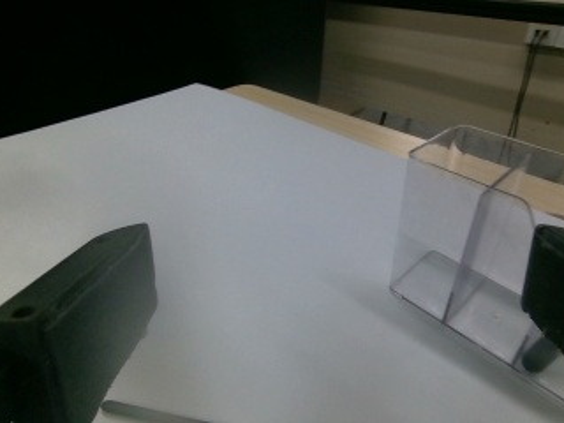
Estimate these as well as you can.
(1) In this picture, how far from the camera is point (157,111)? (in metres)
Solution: 0.531 m
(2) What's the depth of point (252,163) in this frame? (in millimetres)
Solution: 404 mm
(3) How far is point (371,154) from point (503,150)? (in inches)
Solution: 8.0 in
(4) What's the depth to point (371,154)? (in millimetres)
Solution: 409 mm
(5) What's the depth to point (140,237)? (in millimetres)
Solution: 76 mm
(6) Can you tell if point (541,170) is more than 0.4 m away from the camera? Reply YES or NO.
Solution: NO
